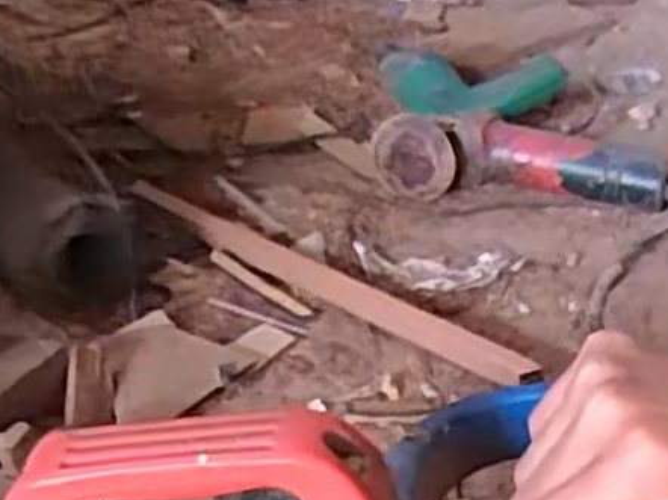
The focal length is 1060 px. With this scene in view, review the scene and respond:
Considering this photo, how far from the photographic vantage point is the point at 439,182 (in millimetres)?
1026

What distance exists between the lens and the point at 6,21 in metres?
1.426

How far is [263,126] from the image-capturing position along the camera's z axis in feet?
3.776

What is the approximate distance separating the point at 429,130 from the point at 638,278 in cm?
24.6

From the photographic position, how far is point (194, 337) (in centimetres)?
84.9

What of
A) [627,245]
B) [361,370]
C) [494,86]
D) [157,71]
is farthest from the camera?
[157,71]

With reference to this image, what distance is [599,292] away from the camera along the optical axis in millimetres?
887

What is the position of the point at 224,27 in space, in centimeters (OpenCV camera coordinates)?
(-14.8, -30.2, 145.2)

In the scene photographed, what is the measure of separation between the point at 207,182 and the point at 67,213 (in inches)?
8.81

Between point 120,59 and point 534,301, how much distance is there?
705 mm

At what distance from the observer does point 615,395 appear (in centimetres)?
34.9

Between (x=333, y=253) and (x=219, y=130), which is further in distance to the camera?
(x=219, y=130)

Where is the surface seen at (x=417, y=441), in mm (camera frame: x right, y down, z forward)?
(32, 72, 396)

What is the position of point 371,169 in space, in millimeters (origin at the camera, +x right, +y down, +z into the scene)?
(38, -83, 1091)

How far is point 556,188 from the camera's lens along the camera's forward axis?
103.1 cm

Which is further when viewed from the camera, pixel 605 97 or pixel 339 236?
pixel 605 97

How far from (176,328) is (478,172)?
1.129 feet

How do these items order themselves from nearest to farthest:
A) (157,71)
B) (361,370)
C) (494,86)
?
(361,370) < (494,86) < (157,71)

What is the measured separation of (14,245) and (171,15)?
632 millimetres

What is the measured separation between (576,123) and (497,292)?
0.318 m

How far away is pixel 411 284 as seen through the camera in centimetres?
90.5

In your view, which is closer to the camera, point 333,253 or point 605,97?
point 333,253

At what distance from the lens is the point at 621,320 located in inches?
34.04
